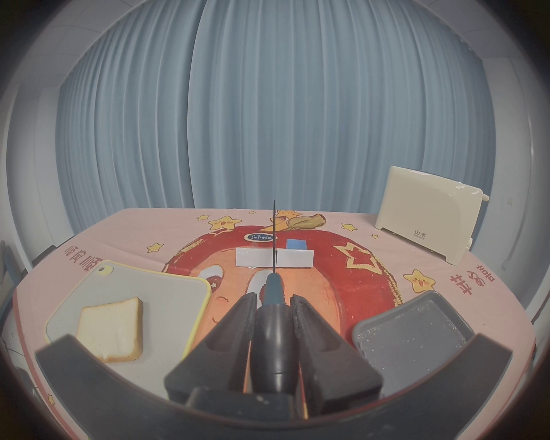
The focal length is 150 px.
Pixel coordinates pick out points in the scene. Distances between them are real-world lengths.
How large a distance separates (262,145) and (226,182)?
31.9cm

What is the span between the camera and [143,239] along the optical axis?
0.890ft

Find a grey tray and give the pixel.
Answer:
(412, 337)

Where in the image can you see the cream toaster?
[431, 217]

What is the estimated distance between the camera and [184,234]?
299 mm

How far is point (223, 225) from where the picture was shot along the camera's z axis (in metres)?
0.35

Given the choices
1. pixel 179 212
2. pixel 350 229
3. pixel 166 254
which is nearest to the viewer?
pixel 166 254

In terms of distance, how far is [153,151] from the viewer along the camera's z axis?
815 mm

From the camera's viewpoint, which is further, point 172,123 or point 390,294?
point 172,123

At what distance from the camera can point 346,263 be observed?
0.726ft

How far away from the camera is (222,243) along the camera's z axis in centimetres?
27.5

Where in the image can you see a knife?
[273,287]

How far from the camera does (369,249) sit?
10.09 inches

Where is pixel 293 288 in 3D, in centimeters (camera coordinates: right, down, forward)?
(2.5, 8.9, 18.1)

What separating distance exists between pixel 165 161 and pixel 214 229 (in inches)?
35.31

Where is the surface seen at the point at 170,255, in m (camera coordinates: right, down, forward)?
(-0.188, 0.064, 0.232)

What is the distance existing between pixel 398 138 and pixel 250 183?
3.434ft

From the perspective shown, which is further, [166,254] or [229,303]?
[166,254]

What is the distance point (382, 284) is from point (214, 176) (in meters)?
0.98

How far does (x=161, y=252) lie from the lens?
0.777 feet
